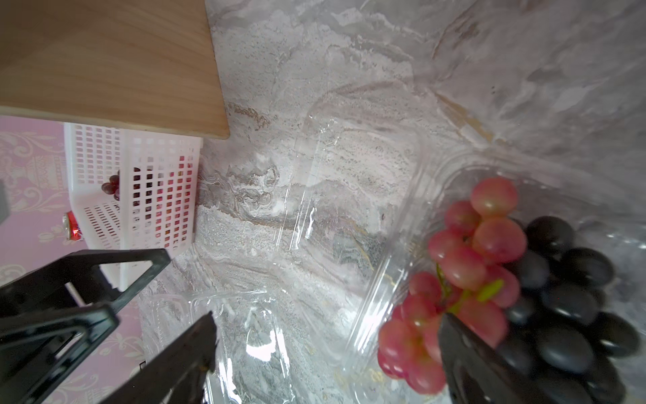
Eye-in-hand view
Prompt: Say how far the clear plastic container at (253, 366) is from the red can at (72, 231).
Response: Approx. 45.8 centimetres

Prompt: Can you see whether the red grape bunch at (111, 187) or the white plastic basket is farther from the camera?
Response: The red grape bunch

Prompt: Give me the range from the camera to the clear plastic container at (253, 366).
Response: Approx. 32.2 centimetres

